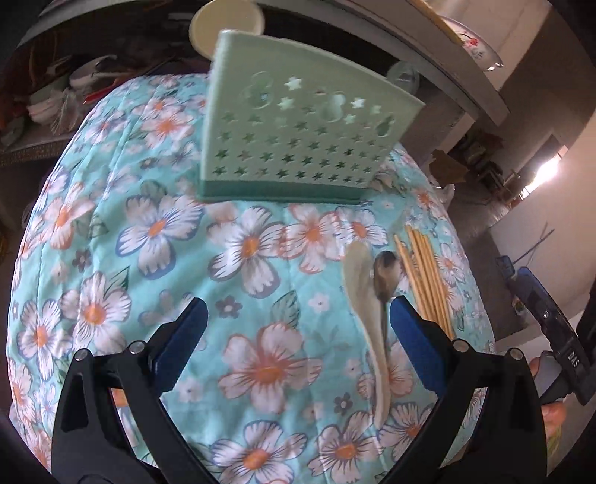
In the real scene, the cream plastic spoon @ (357, 270) and the spot at pixel (242, 181) are separated by 131 mm, point to point.
In the real scene, the flat cream rice paddle @ (367, 309) and the steel spoon @ (385, 277) are separated by 41 mm, point to point.
In the real scene, the spot at pixel (315, 284) and the spot at pixel (342, 293) are separated by 26 mm, point to point.
In the real scene, the spot at pixel (169, 199) and the spot at pixel (360, 404) are separated by 230 mm, point to point.
